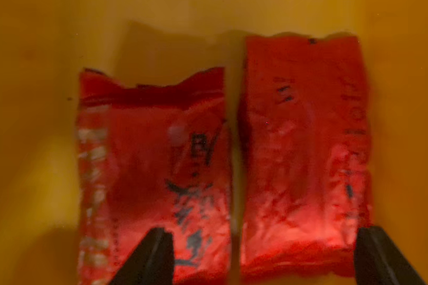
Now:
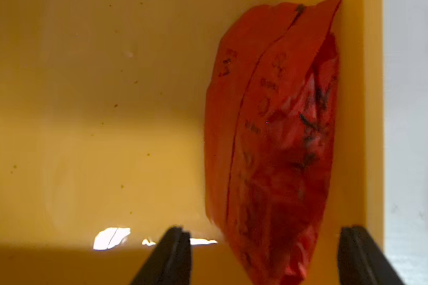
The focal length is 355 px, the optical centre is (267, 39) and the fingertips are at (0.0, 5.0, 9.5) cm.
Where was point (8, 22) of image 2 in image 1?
[99, 16]
